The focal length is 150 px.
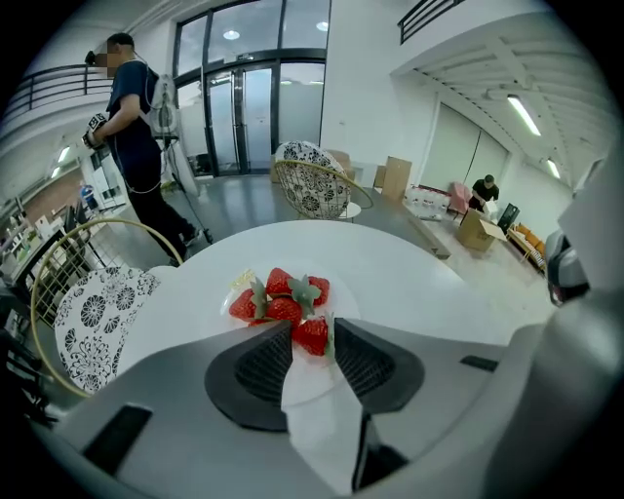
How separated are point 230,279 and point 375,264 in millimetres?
209

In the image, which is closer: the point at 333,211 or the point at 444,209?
the point at 333,211

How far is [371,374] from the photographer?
0.07m

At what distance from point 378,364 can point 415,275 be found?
19.2 centimetres

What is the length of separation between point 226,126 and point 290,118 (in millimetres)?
1450

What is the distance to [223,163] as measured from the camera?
2972 mm

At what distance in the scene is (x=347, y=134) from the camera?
2411 millimetres

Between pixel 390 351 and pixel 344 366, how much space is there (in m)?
0.06

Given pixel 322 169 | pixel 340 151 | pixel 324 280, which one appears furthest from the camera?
pixel 340 151

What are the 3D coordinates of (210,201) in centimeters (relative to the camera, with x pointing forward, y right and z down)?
(215.0, -175.4, -82.8)

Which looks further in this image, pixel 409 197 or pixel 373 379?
pixel 409 197

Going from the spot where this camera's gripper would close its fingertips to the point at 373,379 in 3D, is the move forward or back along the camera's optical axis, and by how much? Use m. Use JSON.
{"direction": "back", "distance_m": 0.047}

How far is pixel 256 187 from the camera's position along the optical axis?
8.609ft

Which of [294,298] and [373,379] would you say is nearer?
[373,379]

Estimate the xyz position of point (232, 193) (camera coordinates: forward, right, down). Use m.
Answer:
(2.397, -1.466, -1.027)

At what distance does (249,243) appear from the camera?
0.23 meters

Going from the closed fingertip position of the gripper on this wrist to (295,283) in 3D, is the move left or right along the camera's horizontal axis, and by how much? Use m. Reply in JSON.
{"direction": "left", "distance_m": 0.024}

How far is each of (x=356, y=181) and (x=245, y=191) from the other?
7.455 ft

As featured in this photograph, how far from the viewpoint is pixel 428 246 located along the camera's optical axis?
63.09 inches

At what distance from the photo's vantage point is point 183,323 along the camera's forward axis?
123 mm

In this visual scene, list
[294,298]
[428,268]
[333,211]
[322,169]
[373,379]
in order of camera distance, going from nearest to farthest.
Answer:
[373,379]
[294,298]
[428,268]
[322,169]
[333,211]

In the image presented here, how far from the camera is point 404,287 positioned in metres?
0.19

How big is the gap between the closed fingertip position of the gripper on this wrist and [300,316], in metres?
0.03

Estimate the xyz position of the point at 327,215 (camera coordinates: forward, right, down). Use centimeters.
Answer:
(66.9, 6.5, -15.7)

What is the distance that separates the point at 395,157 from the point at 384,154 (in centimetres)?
26.5

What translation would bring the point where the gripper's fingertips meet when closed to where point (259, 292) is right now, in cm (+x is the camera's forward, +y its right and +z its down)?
(1.9, -5.7, -1.3)

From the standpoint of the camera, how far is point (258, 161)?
9.976 ft
